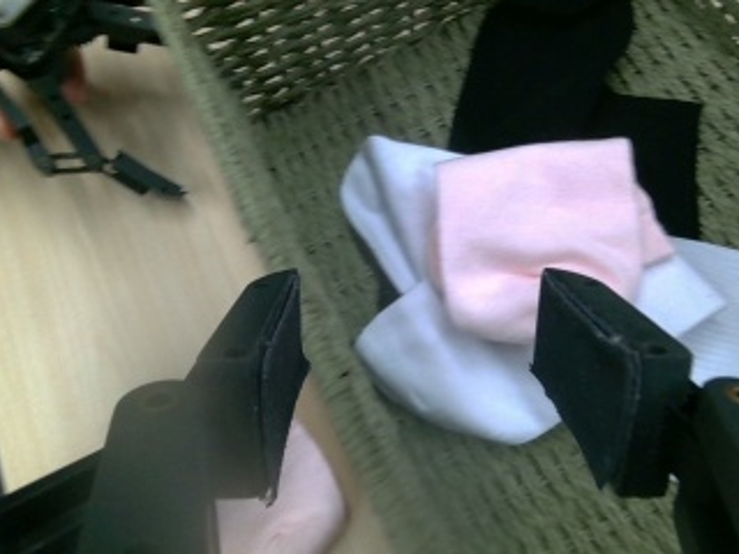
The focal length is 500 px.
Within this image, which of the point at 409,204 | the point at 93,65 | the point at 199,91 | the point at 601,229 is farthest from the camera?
the point at 93,65

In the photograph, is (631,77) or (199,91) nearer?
(199,91)

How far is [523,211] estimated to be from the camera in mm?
199

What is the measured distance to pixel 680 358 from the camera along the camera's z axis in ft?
0.225

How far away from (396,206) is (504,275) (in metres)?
0.062

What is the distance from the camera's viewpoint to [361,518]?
0.228 metres

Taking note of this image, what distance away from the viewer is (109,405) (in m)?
0.263

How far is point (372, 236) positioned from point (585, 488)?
0.145m

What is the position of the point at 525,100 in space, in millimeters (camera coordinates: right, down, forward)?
(76, -86, 242)

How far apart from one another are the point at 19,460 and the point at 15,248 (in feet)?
0.408

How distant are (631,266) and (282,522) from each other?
0.190m

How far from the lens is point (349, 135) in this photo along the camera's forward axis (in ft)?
0.920

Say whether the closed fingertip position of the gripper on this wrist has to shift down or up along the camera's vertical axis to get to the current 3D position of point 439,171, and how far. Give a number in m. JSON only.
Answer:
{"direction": "up", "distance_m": 0.052}

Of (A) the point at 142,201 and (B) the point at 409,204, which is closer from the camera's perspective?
(B) the point at 409,204

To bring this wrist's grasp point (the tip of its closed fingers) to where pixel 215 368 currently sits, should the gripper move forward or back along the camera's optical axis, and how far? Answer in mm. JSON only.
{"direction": "back", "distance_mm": 43}

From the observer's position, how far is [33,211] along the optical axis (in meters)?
0.308

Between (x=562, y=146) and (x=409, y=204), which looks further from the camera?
(x=409, y=204)

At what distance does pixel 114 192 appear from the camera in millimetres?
302

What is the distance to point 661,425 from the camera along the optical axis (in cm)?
7.1

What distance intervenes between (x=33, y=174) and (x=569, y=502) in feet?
1.161

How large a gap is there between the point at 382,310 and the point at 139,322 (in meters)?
0.136

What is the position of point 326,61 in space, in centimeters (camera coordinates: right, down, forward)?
(-2.3, -11.8, 27.2)

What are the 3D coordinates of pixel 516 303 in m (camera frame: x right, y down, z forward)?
(0.056, 0.010, 0.191)

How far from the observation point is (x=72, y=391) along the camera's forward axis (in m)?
0.268

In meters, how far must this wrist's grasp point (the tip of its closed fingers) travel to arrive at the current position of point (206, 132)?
0.094

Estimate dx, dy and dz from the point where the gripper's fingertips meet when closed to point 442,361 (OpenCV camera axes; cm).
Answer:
(2.1, 2.8, 10.2)

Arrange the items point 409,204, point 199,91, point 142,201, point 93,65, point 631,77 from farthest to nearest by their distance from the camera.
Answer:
point 93,65
point 142,201
point 631,77
point 409,204
point 199,91
